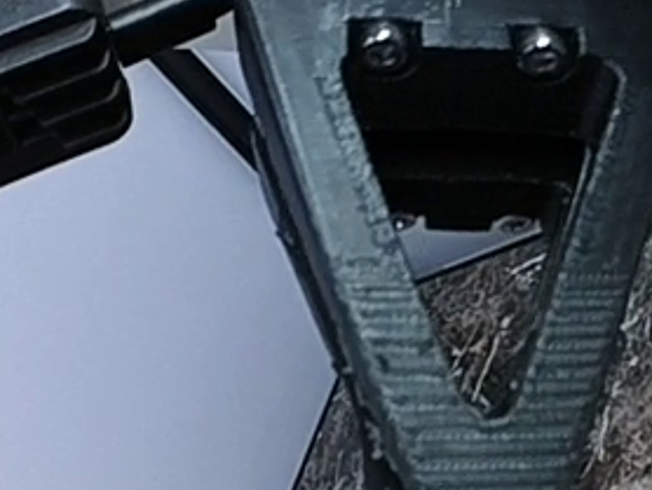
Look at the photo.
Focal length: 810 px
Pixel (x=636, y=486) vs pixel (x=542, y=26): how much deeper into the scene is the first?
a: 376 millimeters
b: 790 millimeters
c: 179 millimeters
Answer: a: 376 millimeters
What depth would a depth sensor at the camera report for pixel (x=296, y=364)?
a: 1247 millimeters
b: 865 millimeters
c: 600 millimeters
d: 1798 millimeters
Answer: b: 865 millimeters
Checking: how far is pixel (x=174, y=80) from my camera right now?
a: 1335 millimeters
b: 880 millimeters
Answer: b: 880 millimeters
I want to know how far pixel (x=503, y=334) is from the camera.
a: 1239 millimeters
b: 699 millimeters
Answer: b: 699 millimeters
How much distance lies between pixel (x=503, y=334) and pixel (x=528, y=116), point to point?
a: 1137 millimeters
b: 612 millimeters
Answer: b: 612 millimeters
